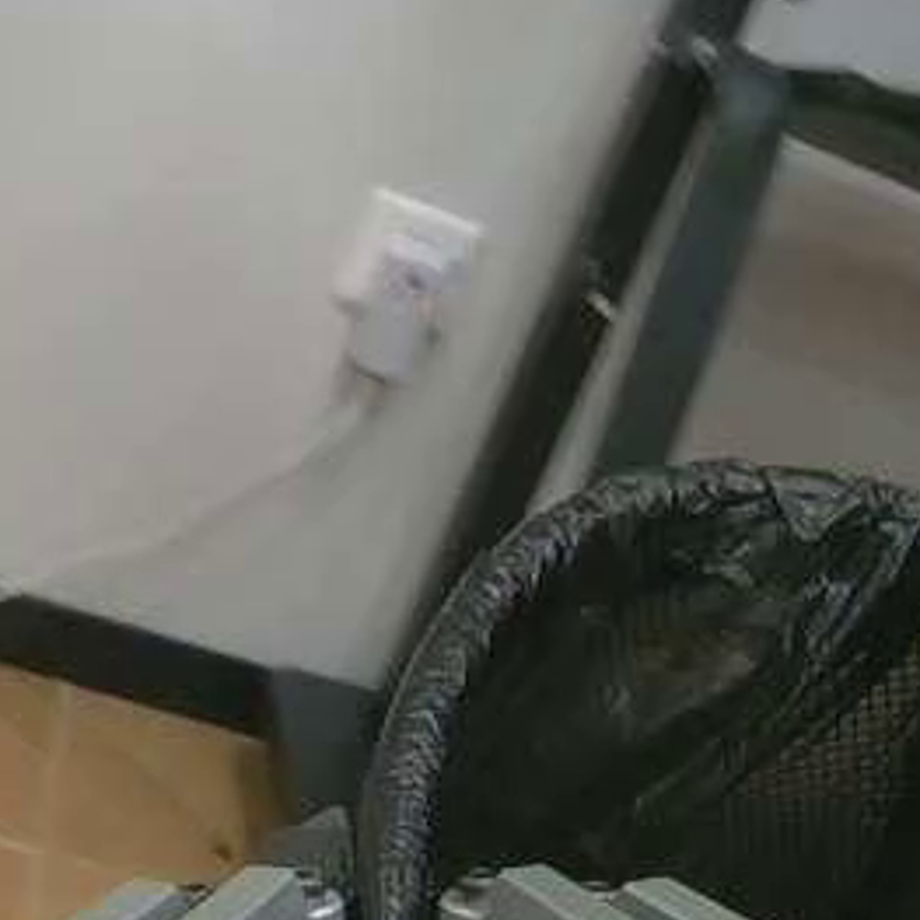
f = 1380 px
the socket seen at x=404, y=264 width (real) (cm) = 8.0
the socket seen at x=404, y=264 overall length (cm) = 13.0
